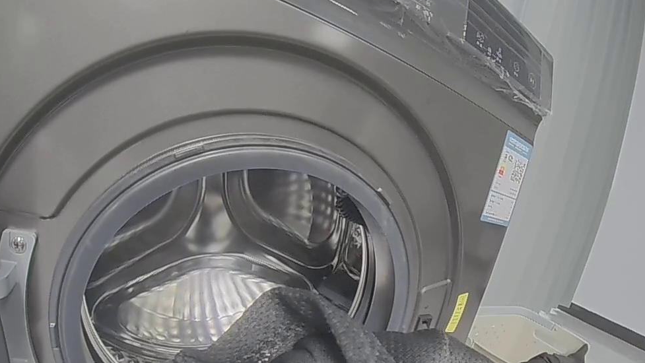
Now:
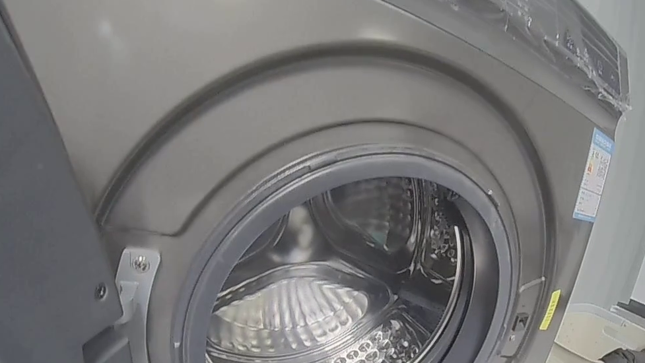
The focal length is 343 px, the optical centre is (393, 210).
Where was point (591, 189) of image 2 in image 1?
[504, 193]
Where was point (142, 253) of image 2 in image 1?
[20, 234]
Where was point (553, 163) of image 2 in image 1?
[456, 163]
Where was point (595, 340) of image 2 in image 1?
[525, 342]
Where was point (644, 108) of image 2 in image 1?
[592, 119]
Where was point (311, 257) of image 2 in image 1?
[227, 249]
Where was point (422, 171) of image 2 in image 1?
[299, 165]
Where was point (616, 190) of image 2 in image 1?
[558, 197]
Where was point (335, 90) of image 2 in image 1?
[209, 79]
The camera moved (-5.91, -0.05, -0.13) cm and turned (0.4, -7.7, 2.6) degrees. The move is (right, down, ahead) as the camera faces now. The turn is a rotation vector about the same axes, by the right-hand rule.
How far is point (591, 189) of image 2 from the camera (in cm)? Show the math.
In image 1: (504, 193)
Lens distortion: too large to triangulate
Depth ≈ 39.9 cm
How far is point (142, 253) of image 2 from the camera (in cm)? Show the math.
In image 1: (20, 234)
Lens distortion: too large to triangulate
Depth ≈ 18.1 cm
